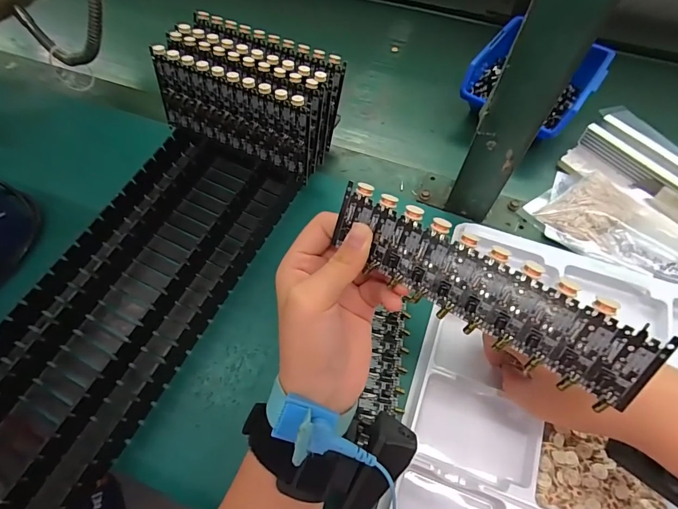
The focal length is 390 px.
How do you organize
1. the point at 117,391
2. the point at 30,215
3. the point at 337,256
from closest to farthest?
the point at 337,256 < the point at 117,391 < the point at 30,215

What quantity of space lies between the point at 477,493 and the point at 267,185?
31.9 cm

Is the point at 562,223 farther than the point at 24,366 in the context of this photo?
Yes

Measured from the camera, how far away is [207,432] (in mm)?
306

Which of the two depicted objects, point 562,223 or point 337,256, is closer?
point 337,256

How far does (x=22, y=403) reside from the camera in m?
0.32

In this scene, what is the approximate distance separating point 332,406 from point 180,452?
0.518 feet

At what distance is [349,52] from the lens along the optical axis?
0.53m

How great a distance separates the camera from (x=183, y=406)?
1.029 ft

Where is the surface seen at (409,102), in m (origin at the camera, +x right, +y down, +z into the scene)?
(0.086, -0.186, 0.485)

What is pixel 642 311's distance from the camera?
340mm

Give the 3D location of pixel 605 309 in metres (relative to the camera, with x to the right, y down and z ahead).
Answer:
(0.112, 0.023, 0.166)

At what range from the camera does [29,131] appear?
474mm

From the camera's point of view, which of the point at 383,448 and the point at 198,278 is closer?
the point at 383,448

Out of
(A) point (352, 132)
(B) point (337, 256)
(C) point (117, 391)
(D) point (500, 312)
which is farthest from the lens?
(A) point (352, 132)

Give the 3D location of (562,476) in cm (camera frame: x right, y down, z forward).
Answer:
(15.7, 15.6, 27.7)

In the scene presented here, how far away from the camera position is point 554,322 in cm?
18.0

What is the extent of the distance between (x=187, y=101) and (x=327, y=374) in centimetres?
29.3

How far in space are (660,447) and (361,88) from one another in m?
0.44

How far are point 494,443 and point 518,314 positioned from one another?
162 millimetres

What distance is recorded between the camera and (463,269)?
198 mm

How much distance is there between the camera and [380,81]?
0.50 metres

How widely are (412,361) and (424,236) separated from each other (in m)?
0.15
